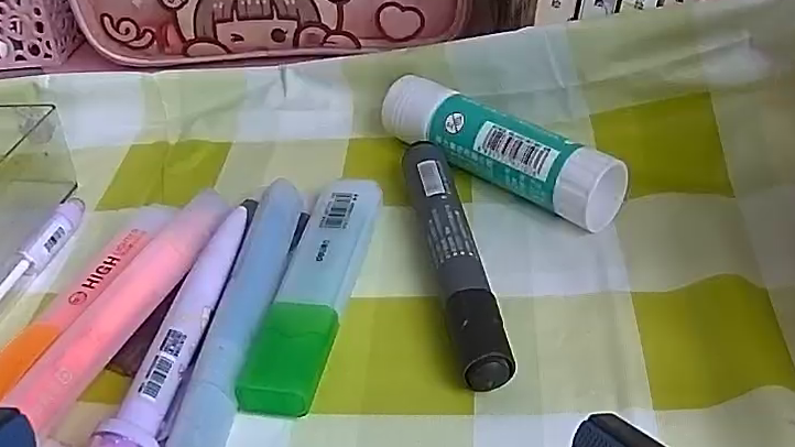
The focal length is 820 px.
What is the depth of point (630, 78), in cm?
33.0
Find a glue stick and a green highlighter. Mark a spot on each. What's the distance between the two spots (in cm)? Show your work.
Glue stick: pixel (520, 156), depth ~ 31.3 cm
Green highlighter: pixel (294, 340), depth ~ 26.3 cm
Offset in the image plane ~ 10.8 cm
Depth offset = 31.3 - 26.3 = 5.0 cm
Total distance = sqrt(offset in the image plane**2 + depth offset**2) = sqrt(10.8**2 + 5.0**2) = 11.9 cm
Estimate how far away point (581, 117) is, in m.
0.35
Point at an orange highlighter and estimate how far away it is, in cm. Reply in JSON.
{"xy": [19, 356], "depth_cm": 27.4}
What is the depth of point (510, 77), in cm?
35.1
